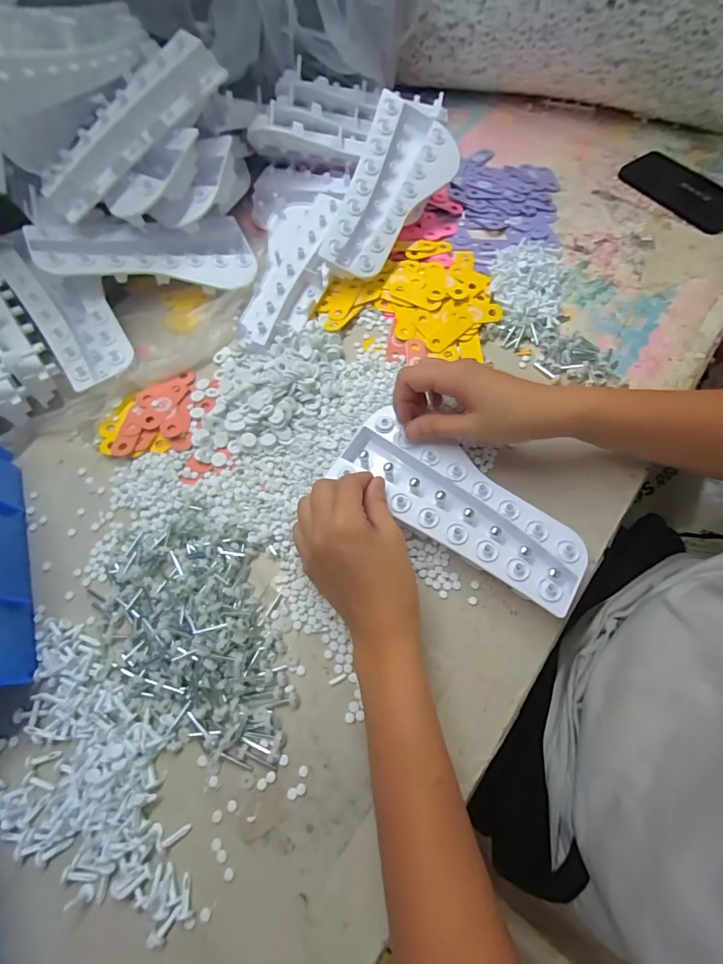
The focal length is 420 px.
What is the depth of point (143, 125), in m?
0.41
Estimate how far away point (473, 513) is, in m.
0.35
